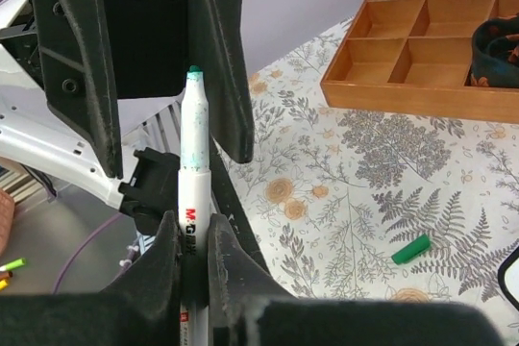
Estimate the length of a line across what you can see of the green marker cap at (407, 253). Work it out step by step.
Actual span ~ 4.2 cm
Opposite edges: (395, 262), (429, 239)
Apparent span = sqrt((429 - 395)**2 + (262 - 239)**2) = 41 px
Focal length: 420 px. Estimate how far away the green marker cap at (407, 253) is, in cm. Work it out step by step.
Distance = focal length * actual span / apparent span = 420 * 4.2 / 41 = 43.0 cm
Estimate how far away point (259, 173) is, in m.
0.59
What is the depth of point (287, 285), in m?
0.47
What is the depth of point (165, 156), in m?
0.49
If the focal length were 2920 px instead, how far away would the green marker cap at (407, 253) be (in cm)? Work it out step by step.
Distance = focal length * actual span / apparent span = 2920 * 4.2 / 41 = 299.1 cm
